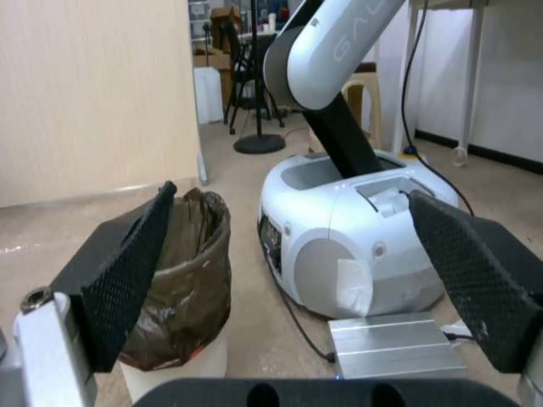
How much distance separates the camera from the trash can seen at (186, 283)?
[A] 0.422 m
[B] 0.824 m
[A] 0.422 m

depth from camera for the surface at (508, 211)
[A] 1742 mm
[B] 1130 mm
[B] 1130 mm

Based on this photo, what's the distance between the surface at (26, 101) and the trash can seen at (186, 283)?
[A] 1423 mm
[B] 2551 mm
[A] 1423 mm

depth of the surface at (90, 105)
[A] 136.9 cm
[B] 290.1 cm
[A] 136.9 cm

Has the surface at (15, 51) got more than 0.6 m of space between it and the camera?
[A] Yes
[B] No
[A] Yes

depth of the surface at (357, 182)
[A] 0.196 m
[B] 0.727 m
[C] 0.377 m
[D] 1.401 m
[B] 0.727 m

